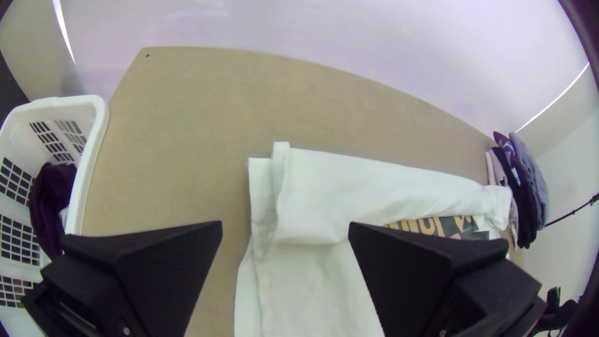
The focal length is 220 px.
**Question:** camera to the point at (286, 163) distance pls
Measure in inches. No need to be exact. Digits only.
**Answer:** 8

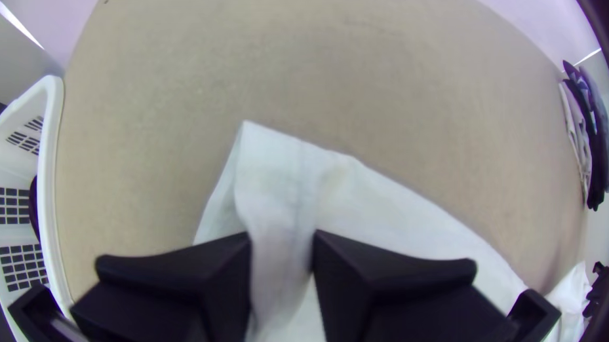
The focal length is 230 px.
**Question:** camera to the point at (445, 208) distance pls
Measure in inches. No need to be exact. Digits only.
**Answer:** 5

